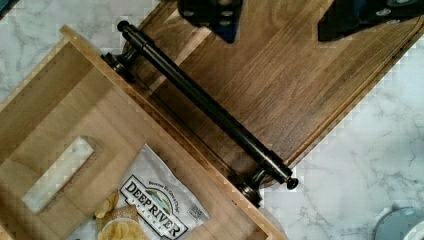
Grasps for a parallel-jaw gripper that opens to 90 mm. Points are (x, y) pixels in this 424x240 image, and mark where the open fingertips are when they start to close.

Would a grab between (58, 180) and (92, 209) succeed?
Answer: No

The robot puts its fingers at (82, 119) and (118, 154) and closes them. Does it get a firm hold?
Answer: No

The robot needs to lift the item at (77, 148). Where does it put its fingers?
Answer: [[49, 157], [86, 192]]

